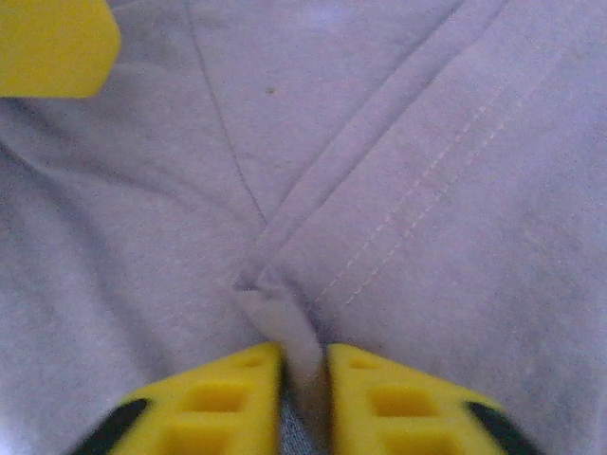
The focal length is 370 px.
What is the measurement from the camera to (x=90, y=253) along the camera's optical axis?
0.105 meters

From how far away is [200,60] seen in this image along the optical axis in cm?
11.7

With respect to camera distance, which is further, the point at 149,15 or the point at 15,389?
the point at 149,15

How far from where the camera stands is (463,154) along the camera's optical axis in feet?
0.351

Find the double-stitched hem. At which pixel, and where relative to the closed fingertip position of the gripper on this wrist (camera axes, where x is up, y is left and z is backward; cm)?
[410, 210], offset (3.8, -2.9, -1.0)

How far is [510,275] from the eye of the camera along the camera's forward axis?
10.1cm

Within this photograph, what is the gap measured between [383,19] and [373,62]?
0.64 inches

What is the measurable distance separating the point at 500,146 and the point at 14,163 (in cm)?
14.2

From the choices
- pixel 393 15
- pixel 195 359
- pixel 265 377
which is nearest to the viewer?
pixel 265 377

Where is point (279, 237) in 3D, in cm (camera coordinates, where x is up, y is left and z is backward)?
(-0.3, 0.6, -10.3)

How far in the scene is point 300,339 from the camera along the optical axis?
0.083 metres

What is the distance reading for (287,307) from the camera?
3.44 inches

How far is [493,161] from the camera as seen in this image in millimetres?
107

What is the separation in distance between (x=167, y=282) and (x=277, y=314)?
3.4 centimetres

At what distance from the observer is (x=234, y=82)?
0.113 metres

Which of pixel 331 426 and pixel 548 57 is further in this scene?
pixel 548 57

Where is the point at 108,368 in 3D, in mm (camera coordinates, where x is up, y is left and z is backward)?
(-36, 50, -95)

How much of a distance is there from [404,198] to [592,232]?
0.052 metres
